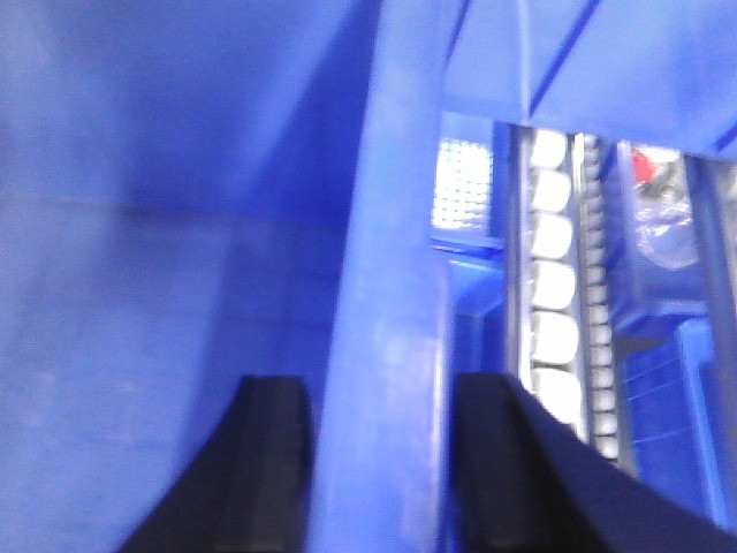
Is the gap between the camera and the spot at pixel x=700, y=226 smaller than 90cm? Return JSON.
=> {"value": true}
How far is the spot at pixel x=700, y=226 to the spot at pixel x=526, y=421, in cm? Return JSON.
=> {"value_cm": 41.6}
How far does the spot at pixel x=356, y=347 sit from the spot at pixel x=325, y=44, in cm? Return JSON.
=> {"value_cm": 15.1}
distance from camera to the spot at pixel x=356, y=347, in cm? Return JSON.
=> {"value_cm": 11.7}
